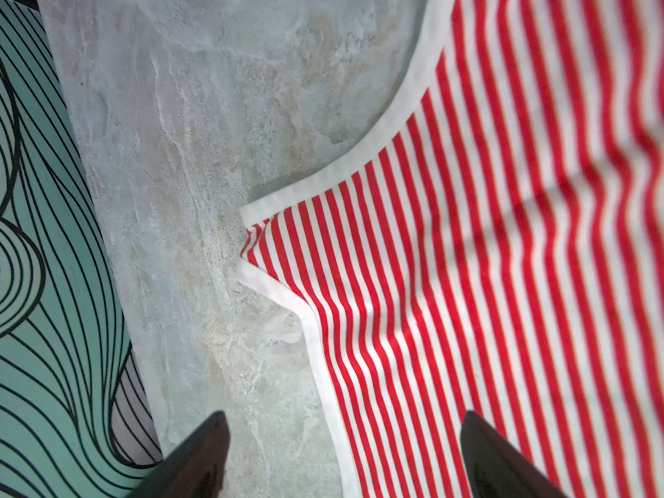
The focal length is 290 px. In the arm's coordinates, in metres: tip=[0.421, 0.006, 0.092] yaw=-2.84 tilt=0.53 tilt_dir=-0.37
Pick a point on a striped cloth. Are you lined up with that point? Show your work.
Striped cloth: at (515, 269)
Spot straight below the gripper: (400, 333)
Offset right in the image ≈ 0.056 m
Offset up in the image ≈ 0.039 m
Image right, in the arm's axes = (cos(yaw), sin(yaw)) = (cos(-2.84), sin(-2.84)) = (-0.955, -0.297)
Image up, in the arm's axes = (-sin(yaw), cos(yaw)) = (0.297, -0.955)
Move = offset right × image right + offset up × image up = 0.056 × (-0.955, -0.297) + 0.039 × (0.297, -0.955) = (-0.042, -0.054) m
Target = tip + move = (0.421, 0.006) + (-0.042, -0.054) = (0.379, -0.048) m
Length of the move = √((-0.042)² + (-0.054)²) = 0.068 m
Lined up (within 0.02 m)? 0.068 ≥ 0.02, so no
